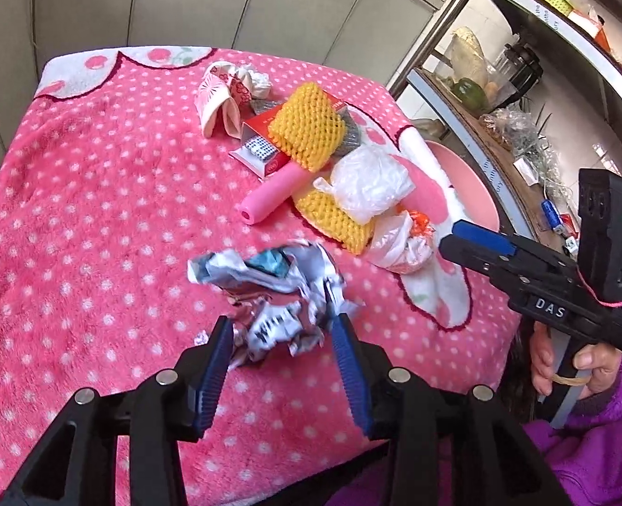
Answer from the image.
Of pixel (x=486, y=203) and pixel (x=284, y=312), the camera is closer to pixel (x=284, y=312).
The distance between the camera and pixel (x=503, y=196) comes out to 51.1 centimetres.
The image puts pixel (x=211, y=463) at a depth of 11.0 centimetres.
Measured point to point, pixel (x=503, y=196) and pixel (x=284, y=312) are 59.3 centimetres apart.
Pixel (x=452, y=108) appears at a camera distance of 57.4 centimetres.
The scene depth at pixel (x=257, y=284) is 13.9 centimetres.
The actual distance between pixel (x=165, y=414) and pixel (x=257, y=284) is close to 8.4 centimetres.
